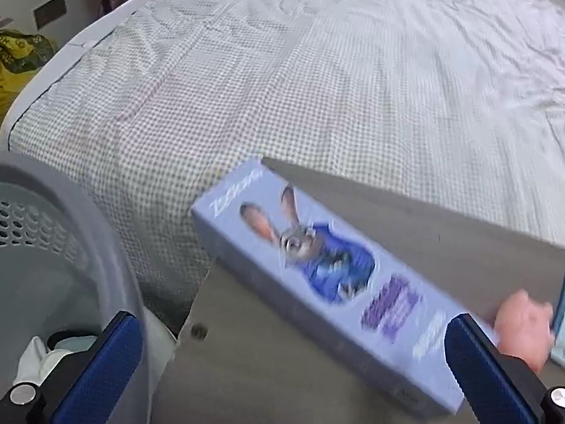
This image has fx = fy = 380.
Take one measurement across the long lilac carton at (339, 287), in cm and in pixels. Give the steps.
Physical size ≈ 5.3 cm
Opposite edges: (305, 334), (373, 242)
Apparent size = √((373 − 305)² + (334 − 242)²) = 114 px
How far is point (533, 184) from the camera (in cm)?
38.6
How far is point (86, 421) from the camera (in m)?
0.070
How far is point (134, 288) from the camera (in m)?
0.162
